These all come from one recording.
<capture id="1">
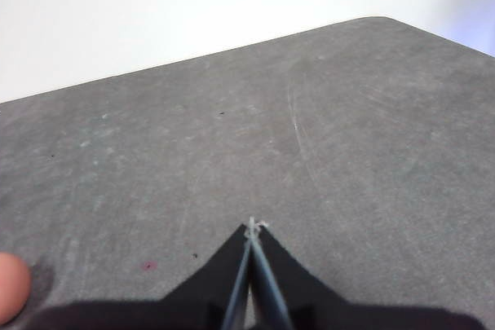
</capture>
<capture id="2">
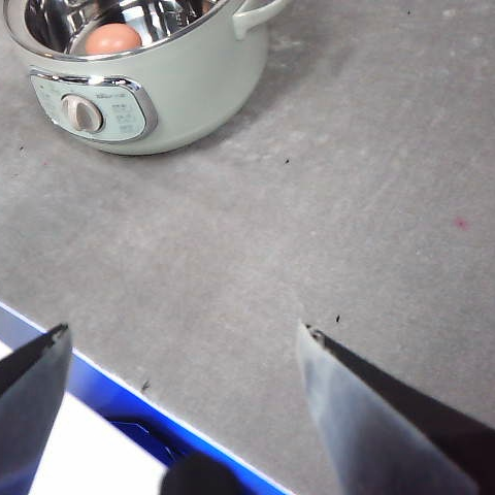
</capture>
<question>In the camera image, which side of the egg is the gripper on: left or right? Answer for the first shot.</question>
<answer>Right</answer>
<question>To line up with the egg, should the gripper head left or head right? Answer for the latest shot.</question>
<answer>Left</answer>
